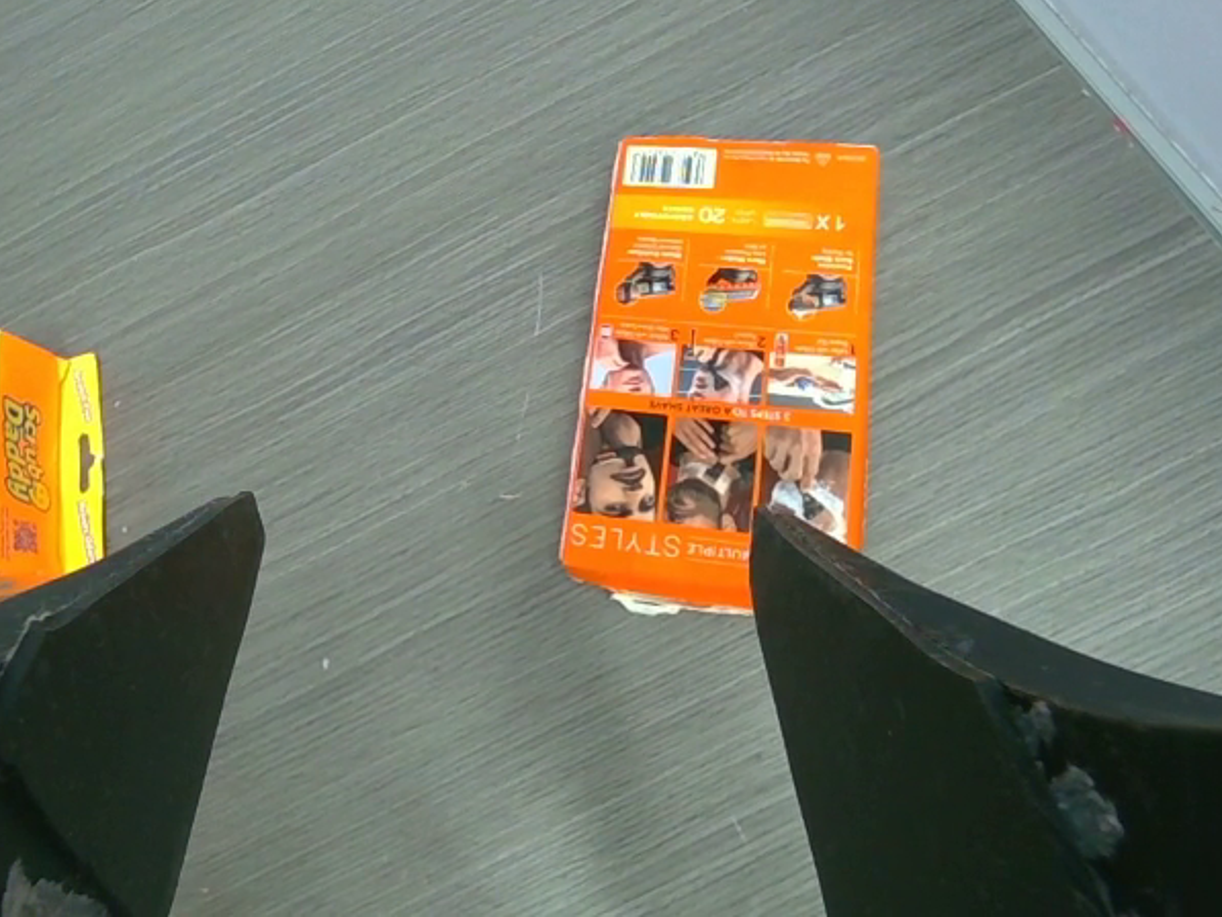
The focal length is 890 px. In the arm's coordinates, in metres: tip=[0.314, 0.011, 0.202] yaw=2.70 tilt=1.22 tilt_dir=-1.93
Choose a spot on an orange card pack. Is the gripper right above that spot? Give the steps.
Orange card pack: at (725, 373)
Spot straight below the gripper: (617, 639)
Error right in the picture ≈ 0.044 m
Error up in the picture ≈ 0.092 m
Picture right, in the arm's axes = (cos(yaw), sin(yaw)) = (cos(2.70), sin(2.70)) = (-0.904, 0.427)
Picture up, in the arm's axes = (-sin(yaw), cos(yaw)) = (-0.427, -0.904)
Move = error right × picture right + error up × picture up = 0.044 × (-0.904, 0.427) + 0.092 × (-0.427, -0.904) = (-0.079, -0.064) m
Target = tip + move = (0.314, 0.011) + (-0.079, -0.064) = (0.235, -0.053) m
Length of the move = √((-0.079)² + (-0.064)²) = 0.102 m
Lined up (within 0.02 m)? 0.102 ≥ 0.02, so no
